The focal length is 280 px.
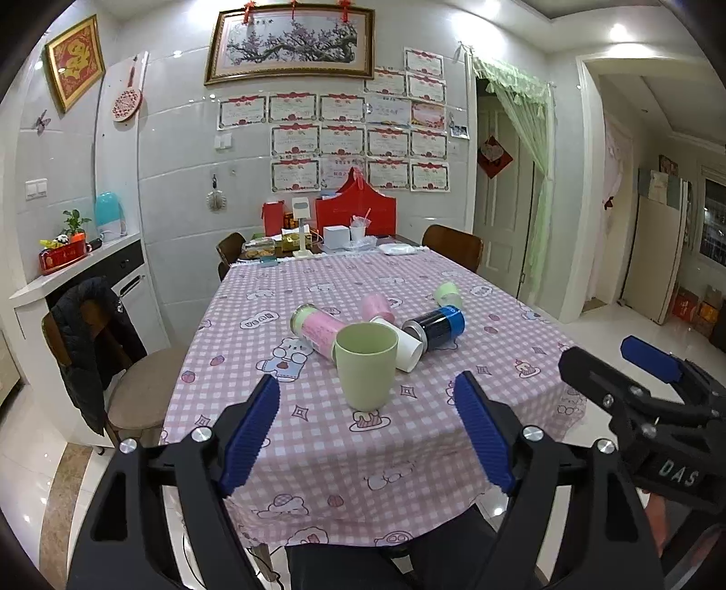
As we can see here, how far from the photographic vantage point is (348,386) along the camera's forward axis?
345mm

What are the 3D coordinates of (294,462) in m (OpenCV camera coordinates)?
(-0.085, 0.190, 0.288)

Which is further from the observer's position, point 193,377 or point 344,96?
point 344,96

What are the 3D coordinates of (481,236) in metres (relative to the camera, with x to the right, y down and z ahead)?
(1.160, -0.674, 2.590)

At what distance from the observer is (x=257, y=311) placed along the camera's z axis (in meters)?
0.642

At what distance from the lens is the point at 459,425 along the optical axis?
13.29 inches

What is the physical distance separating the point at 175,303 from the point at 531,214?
289.2cm

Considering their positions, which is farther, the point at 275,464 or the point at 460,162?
the point at 460,162

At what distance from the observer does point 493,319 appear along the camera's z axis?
609 millimetres

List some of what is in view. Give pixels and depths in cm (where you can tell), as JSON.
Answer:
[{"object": "black jacket", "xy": [91, 345]}, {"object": "dark blue can", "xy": [437, 328], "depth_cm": 47.1}, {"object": "pink cup", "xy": [377, 307], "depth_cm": 54.8}, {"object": "pink can", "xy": [316, 331], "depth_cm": 46.2}, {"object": "pink checked table", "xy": [318, 454], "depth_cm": 29.8}, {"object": "small green cup", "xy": [448, 294], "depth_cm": 63.2}]

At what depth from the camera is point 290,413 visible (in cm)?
35.8

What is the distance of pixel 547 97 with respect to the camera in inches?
59.61

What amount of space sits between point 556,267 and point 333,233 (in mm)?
2077

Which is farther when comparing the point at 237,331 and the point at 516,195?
the point at 516,195

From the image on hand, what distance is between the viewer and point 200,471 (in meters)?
0.055

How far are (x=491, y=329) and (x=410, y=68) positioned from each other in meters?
1.680

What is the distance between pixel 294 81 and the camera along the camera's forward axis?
3.803 feet

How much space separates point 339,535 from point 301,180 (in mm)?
1551
